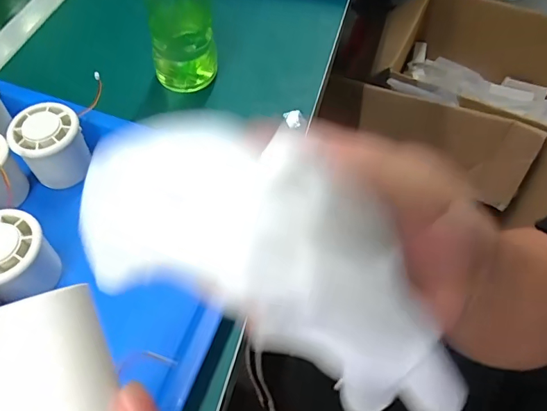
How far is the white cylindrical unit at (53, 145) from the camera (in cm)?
38.3
